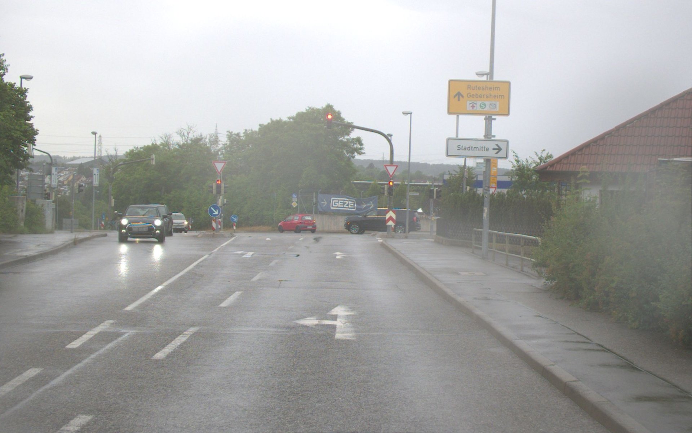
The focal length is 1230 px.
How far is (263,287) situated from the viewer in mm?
20871

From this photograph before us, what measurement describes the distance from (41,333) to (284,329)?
2705 mm

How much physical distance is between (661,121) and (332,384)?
29.9 meters

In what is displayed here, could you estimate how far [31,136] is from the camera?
36.5m

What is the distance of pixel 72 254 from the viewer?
31857mm

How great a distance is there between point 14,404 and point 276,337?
5.08 metres

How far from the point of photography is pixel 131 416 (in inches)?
337

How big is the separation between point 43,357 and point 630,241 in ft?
23.8

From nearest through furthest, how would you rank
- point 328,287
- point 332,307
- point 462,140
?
point 332,307 < point 328,287 < point 462,140

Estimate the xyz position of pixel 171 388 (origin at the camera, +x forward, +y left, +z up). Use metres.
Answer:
(9.72, 1.36, -1.38)

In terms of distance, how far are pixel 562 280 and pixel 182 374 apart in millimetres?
11699

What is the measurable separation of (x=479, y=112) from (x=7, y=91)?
14.7m

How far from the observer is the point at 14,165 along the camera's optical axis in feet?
120

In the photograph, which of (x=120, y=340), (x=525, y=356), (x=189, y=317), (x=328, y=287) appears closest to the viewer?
(x=525, y=356)

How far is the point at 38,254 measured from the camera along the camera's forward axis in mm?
29085

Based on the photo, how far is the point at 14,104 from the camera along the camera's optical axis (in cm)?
3733

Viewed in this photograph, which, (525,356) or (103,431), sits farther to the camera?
(525,356)

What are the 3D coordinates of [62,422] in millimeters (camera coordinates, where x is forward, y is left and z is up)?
(8237, 1873, -1393)

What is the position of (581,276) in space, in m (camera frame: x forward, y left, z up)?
(17.75, -3.42, -0.91)

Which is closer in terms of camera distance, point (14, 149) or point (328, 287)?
point (328, 287)

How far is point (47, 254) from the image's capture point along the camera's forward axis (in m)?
30.0

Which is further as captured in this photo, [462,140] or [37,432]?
[462,140]

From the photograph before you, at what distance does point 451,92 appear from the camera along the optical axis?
31605 mm
